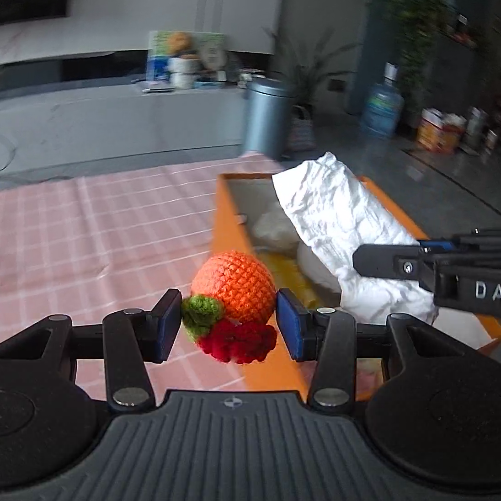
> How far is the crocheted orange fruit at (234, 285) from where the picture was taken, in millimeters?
about 141mm
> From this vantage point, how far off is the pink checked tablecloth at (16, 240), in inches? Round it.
about 17in
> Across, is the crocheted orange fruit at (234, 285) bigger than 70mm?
nope
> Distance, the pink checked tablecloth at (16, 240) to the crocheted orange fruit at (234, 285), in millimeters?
about 423mm
